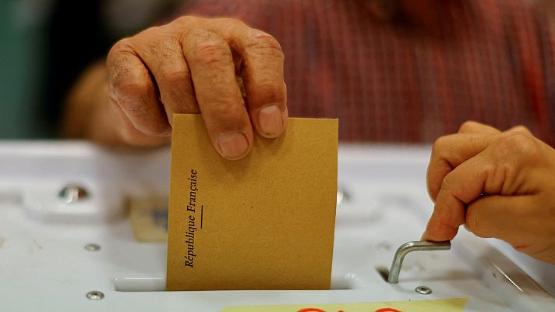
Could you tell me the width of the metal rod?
0.2 in
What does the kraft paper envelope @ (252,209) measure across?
3.9 in
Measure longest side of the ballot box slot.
5.2 in
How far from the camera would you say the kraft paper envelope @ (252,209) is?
18.9 in
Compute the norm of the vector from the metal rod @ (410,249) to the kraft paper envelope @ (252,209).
3.8 in
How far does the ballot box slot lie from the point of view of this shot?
19.6 in
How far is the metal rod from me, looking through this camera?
20.0 in
